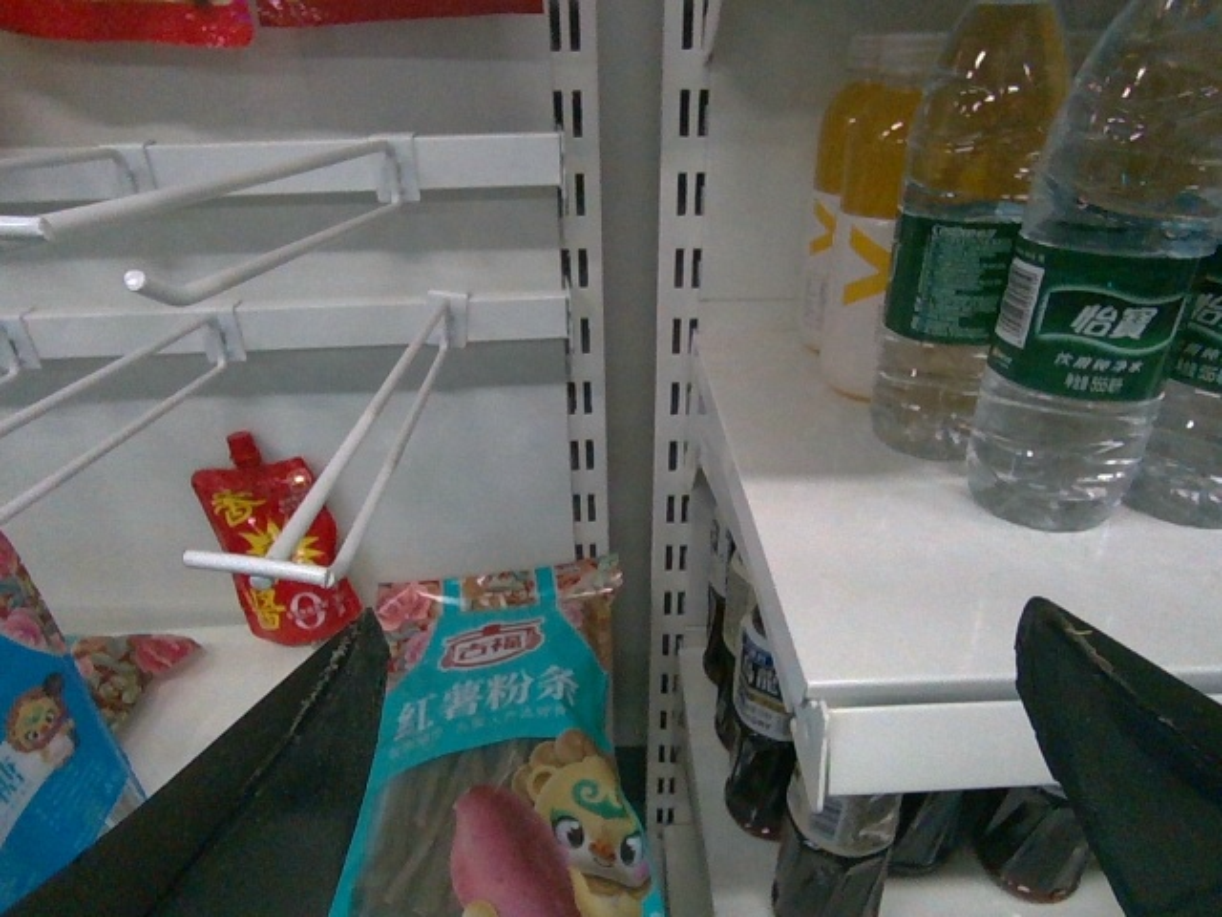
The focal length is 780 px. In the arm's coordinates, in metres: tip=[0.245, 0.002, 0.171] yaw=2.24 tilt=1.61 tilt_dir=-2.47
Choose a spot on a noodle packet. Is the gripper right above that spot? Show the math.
Noodle packet: at (499, 767)
Spot straight below the gripper: below the picture
Error right in the picture ~ -0.086 m
Error up in the picture ~ 0.246 m
Picture right, in the arm's axes = (cos(yaw), sin(yaw)) = (cos(2.24), sin(2.24)) = (-0.620, 0.784)
Picture up, in the arm's axes = (-sin(yaw), cos(yaw)) = (-0.784, -0.620)
Move = error right * picture right + error up * picture up = -0.086 * (-0.620, 0.784) + 0.246 * (-0.784, -0.620) = (-0.140, -0.220) m
Target = tip + move = (0.245, 0.002) + (-0.140, -0.220) = (0.105, -0.218) m
Length of the move = sqrt((-0.140)**2 + (-0.220)**2) = 0.261 m
Lined up (within 0.02 m)? 0.261 >= 0.02, so no
